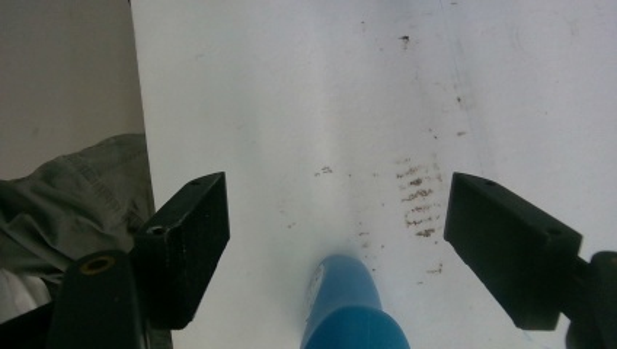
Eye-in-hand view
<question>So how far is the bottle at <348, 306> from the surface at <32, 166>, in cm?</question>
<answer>About 120.1 cm</answer>
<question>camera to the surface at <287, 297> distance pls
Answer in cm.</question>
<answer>About 27.6 cm</answer>
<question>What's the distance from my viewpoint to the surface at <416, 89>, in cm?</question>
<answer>About 28.7 cm</answer>
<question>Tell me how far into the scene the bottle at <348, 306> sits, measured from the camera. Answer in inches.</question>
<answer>About 5.7 in</answer>
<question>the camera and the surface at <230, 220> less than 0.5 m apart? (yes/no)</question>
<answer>Yes</answer>
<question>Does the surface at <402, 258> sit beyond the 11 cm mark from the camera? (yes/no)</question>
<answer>Yes</answer>
